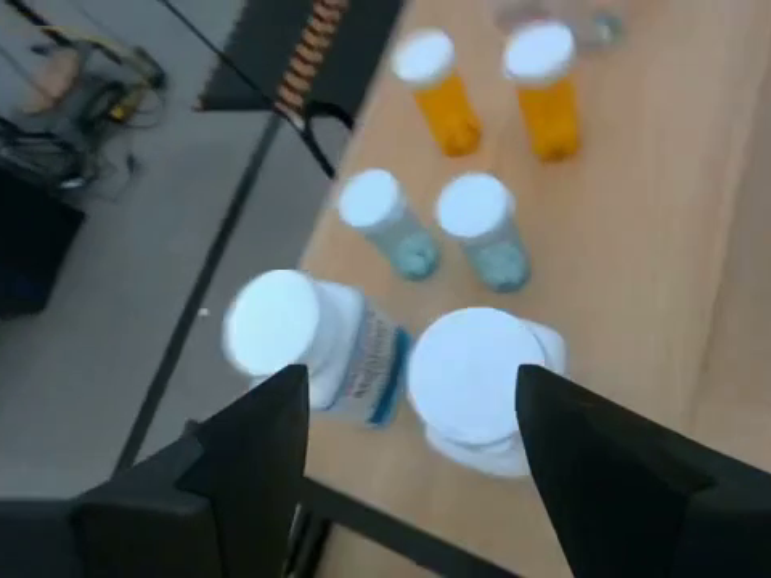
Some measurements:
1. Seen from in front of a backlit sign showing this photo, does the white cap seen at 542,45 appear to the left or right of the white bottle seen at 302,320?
right
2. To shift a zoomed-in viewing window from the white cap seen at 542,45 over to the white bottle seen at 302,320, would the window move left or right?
left
